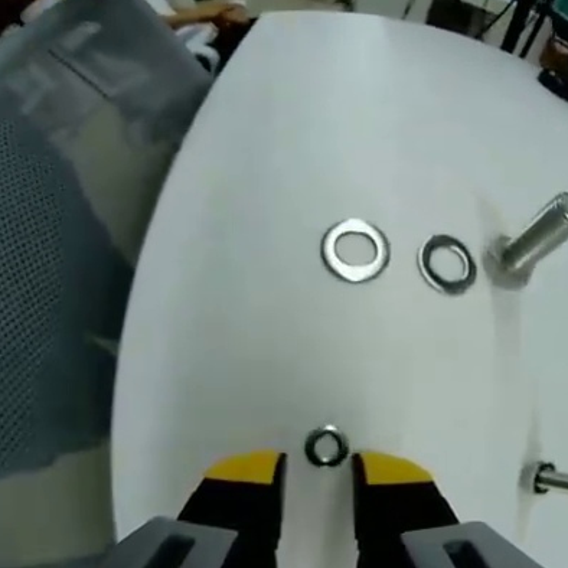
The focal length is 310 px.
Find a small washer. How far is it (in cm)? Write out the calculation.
Pixel: (329, 444)
Edge pixels: (304, 446), (348, 446)
Size in pixels = 348 - 304 = 44 px
True size ~ 1.9 cm
Distance from the camera = focal length * true size / size in pixels = 310 * 1.9 / 44 = 13.4 cm
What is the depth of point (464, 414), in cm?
12.7
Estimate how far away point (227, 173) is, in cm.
16.7
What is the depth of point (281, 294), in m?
0.144
